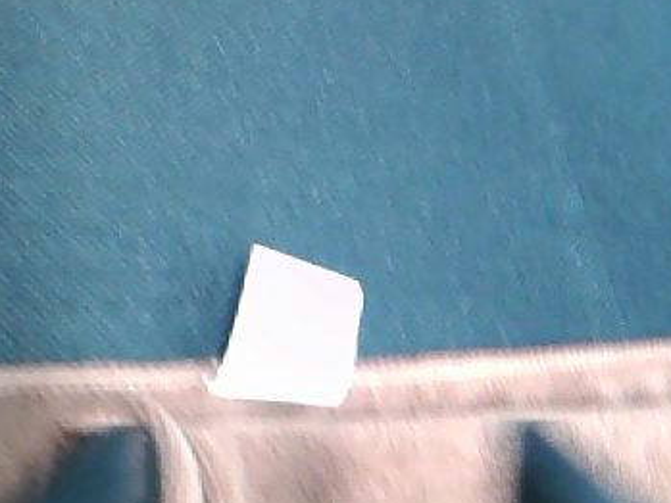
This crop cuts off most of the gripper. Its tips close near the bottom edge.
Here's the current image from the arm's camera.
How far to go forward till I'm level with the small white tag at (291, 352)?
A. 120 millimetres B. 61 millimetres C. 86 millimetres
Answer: C.
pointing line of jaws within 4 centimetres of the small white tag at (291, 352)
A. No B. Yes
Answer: B.
